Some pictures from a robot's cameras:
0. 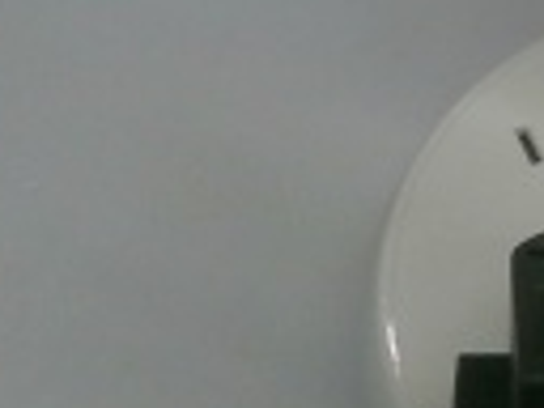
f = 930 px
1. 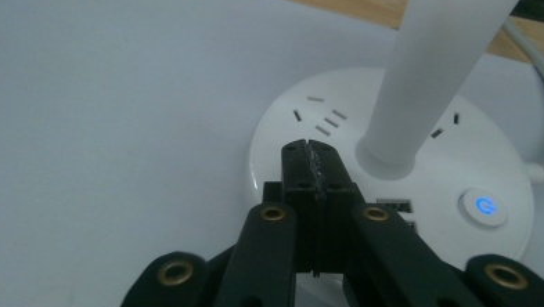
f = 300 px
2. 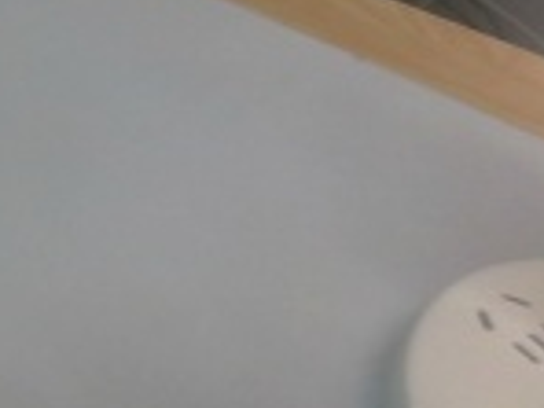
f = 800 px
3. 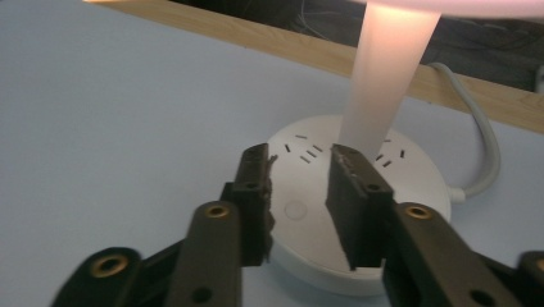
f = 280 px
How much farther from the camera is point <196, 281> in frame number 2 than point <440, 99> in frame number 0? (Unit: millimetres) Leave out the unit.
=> 107
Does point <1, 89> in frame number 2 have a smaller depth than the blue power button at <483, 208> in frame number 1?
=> No.
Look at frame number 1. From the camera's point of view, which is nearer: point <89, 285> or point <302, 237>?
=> point <302, 237>
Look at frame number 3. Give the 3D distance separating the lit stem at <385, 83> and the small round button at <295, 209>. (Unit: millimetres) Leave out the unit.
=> 82
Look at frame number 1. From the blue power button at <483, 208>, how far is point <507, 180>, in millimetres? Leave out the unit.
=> 20
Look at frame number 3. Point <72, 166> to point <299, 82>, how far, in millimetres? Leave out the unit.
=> 207
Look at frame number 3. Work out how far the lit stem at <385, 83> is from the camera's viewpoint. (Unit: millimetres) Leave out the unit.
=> 104
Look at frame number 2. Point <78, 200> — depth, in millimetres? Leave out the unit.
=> 313
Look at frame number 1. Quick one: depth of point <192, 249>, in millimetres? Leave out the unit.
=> 137
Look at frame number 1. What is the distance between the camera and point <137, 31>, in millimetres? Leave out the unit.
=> 231
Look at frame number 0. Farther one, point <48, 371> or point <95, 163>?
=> point <95, 163>
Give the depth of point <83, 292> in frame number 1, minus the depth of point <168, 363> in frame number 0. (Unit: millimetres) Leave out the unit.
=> -33
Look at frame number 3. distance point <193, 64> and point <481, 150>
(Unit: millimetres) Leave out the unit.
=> 278
